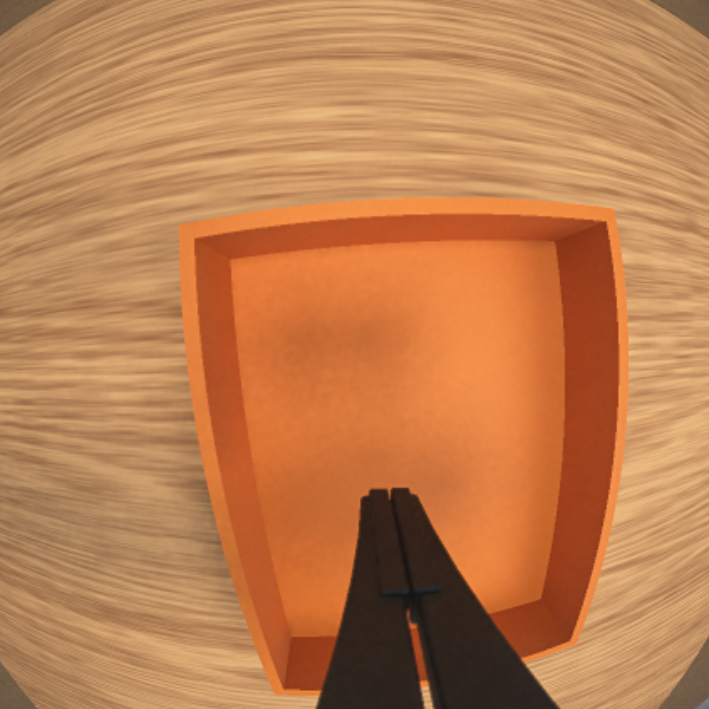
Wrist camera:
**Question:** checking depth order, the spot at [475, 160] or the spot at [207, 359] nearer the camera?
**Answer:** the spot at [207, 359]

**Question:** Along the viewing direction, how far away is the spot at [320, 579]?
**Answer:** about 5.9 inches

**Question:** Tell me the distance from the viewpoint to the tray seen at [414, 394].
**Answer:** about 5.7 inches

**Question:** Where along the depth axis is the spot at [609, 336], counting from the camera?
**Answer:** about 4.4 inches

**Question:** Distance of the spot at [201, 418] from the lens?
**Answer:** about 4.1 inches

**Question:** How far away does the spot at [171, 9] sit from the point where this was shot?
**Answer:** about 5.0 inches

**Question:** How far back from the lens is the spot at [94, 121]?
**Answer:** about 5.2 inches

